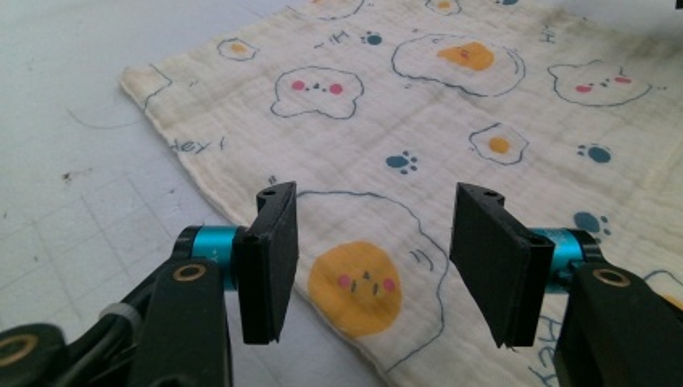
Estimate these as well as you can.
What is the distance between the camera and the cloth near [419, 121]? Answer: 19.3 cm
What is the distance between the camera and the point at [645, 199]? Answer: 16.3 cm
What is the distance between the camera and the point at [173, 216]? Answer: 15.1 cm
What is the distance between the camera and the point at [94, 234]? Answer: 14.5 cm
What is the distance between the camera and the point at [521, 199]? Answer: 16.1 cm
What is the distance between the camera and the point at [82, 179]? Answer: 16.3 cm
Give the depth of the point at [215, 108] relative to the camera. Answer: 19.7 cm
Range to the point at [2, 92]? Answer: 20.3 cm
